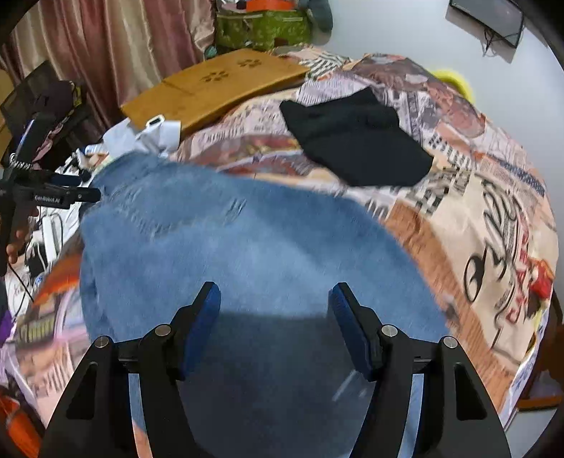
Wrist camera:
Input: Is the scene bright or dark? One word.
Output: Bright
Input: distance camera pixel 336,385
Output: about 86 mm
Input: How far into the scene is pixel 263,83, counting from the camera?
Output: about 494 mm
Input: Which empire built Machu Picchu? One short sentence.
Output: The Inca Empire built Machu Picchu.
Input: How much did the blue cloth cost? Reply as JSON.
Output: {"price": null, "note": "can't tell from the photo"}
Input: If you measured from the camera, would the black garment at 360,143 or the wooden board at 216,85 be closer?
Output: the black garment
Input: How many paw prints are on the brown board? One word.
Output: Two
